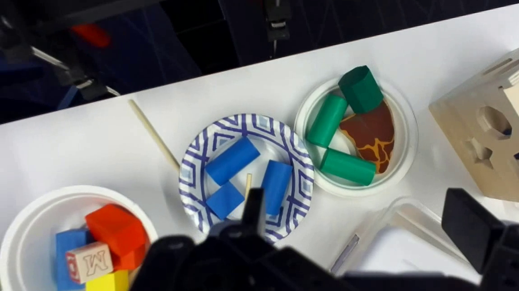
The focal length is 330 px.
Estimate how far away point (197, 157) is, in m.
0.375
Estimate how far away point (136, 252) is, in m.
0.341
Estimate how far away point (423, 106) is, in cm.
43.3
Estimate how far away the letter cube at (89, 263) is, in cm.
32.1
